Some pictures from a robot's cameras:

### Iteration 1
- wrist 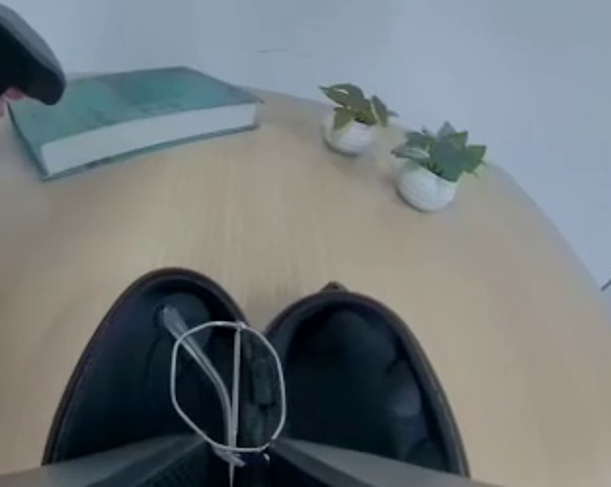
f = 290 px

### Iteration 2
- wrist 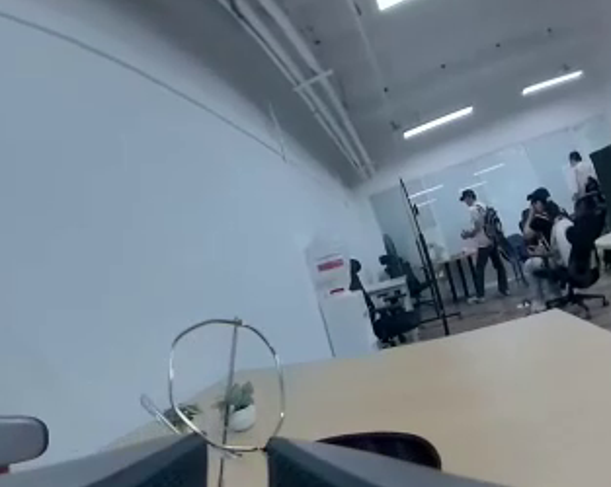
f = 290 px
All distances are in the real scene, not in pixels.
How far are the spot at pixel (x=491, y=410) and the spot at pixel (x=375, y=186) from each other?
507.0 centimeters
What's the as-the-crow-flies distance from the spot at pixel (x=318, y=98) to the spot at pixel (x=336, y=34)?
100.4 centimeters
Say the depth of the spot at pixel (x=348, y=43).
342.0 centimeters
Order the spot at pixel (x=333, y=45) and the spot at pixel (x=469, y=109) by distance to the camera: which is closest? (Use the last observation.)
The spot at pixel (x=333, y=45)
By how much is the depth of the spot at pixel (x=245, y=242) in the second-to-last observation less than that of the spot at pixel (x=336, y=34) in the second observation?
300.6 centimeters
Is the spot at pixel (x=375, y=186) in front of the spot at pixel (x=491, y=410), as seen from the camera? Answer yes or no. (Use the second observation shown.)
No
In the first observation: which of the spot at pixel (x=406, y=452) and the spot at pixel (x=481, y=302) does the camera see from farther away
The spot at pixel (x=481, y=302)
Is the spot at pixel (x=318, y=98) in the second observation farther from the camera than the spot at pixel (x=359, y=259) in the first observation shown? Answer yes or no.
Yes
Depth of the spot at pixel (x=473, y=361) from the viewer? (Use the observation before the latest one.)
19.6 centimeters
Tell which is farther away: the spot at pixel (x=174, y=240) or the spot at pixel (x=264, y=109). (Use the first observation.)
The spot at pixel (x=264, y=109)
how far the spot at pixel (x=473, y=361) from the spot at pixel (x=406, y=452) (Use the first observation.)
12.2 centimeters
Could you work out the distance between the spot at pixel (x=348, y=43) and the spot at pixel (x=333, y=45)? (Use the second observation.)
20.2 centimeters
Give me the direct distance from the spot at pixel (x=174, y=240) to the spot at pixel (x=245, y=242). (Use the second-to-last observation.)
4.9 centimeters
